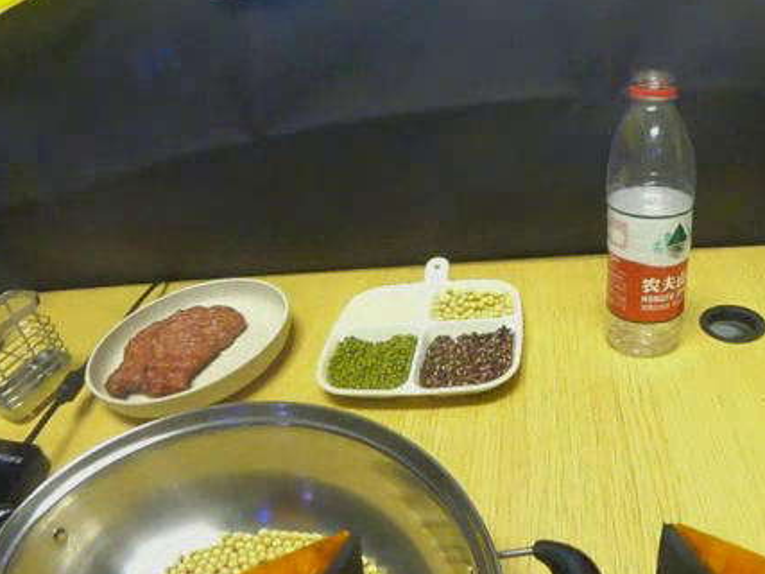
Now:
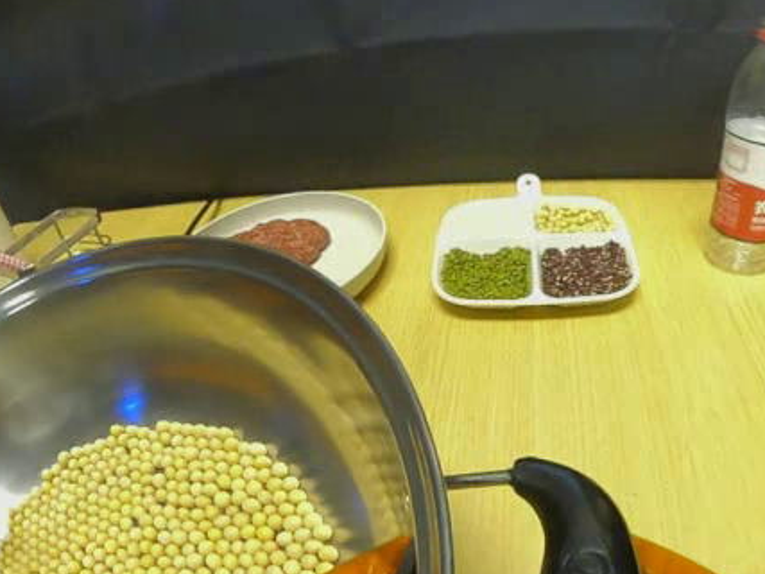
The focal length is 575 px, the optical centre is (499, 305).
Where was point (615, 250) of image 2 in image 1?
[505, 336]
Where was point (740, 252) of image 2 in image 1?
[642, 333]
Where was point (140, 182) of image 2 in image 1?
[96, 263]
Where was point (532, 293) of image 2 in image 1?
[407, 383]
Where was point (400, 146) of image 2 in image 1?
[316, 229]
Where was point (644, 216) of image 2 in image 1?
[548, 297]
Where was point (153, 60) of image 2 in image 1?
[94, 147]
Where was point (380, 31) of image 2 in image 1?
[287, 117]
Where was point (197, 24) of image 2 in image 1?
[129, 114]
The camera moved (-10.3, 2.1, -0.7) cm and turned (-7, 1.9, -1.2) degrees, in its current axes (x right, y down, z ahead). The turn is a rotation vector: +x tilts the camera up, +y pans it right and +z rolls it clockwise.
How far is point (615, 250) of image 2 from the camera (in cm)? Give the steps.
In image 1: (505, 336)
Lens distortion: too large to triangulate
Estimated depth ≈ 45.1 cm
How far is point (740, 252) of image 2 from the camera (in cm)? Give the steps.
In image 1: (642, 333)
Lens distortion: too large to triangulate
Estimated depth ≈ 42.5 cm
